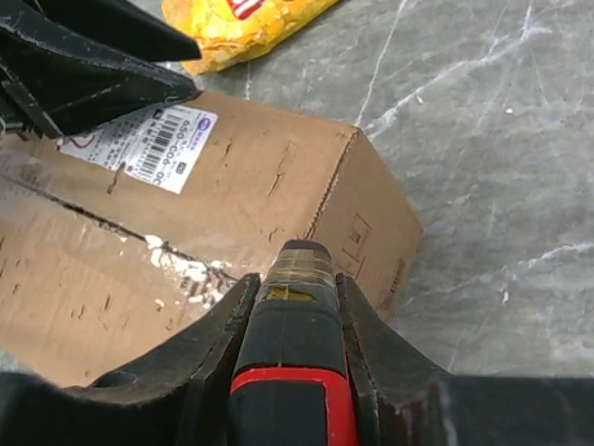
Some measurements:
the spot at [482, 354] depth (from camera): 14 in
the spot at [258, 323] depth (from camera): 4 in
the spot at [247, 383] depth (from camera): 3 in
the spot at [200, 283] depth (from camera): 10 in
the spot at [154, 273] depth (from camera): 11 in
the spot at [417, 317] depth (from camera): 15 in
